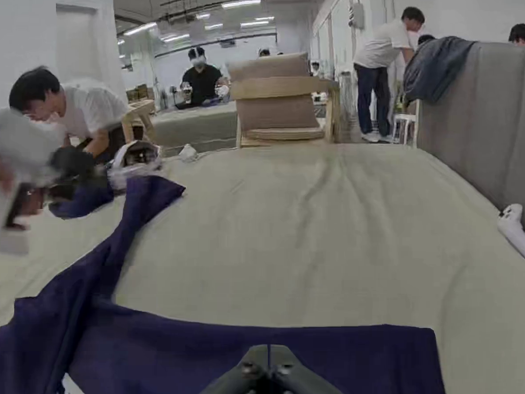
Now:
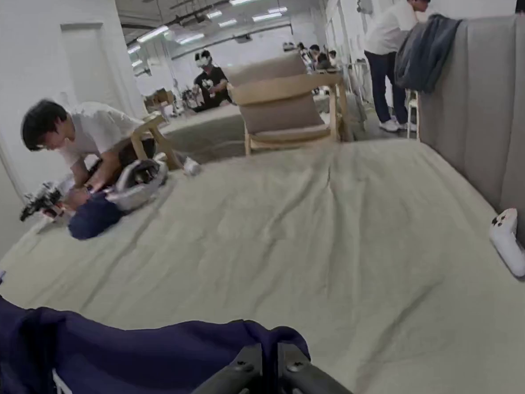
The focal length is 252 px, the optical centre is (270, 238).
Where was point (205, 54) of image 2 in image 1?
[200, 51]
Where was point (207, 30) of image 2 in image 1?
[192, 31]
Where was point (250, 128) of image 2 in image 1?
[243, 124]
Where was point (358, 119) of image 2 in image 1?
[345, 127]
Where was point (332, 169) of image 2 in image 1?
[343, 163]
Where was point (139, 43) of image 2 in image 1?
[124, 37]
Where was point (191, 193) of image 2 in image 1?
[193, 178]
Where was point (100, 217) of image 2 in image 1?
[91, 195]
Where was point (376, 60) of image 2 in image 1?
[365, 73]
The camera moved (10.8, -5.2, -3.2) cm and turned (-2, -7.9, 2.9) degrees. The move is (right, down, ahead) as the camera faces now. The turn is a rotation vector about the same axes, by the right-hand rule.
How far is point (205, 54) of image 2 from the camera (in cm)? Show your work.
Same point in image 1: (200, 51)
Lens distortion: too large to triangulate
Estimated depth ≈ 257.7 cm
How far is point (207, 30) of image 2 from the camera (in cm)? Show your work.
Same point in image 1: (192, 31)
Lens distortion: too large to triangulate
Estimated depth ≈ 567.1 cm
